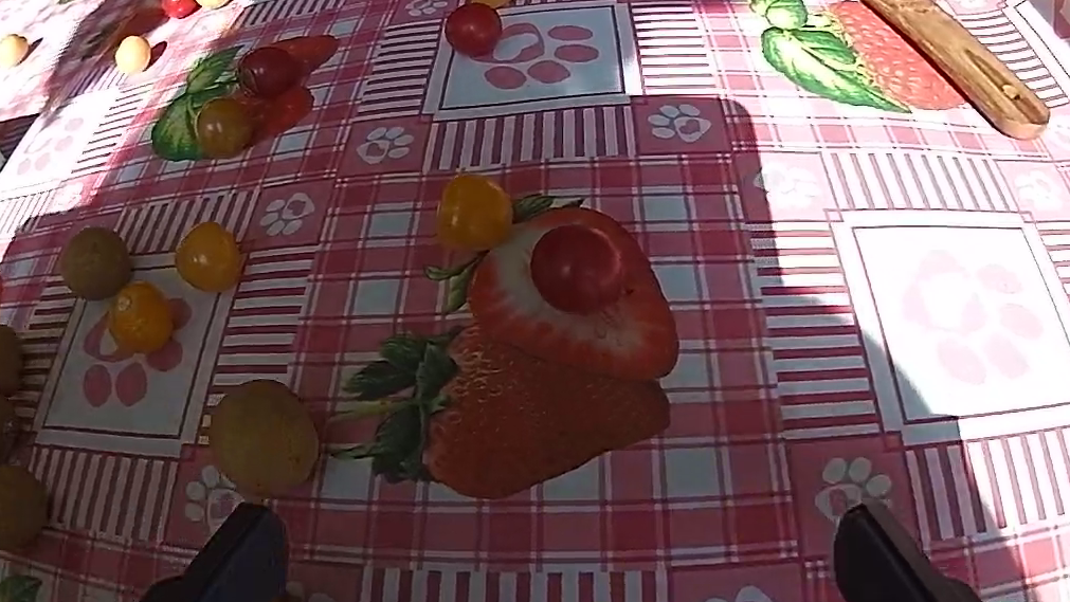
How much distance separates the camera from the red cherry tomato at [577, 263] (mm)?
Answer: 150 mm
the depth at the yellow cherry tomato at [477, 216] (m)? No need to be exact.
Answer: 0.17 m
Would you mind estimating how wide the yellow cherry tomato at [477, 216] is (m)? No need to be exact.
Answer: 0.02 m
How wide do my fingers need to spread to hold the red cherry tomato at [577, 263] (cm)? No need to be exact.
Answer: 2 cm
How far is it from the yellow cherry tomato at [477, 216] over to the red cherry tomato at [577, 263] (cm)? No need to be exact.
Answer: 3 cm
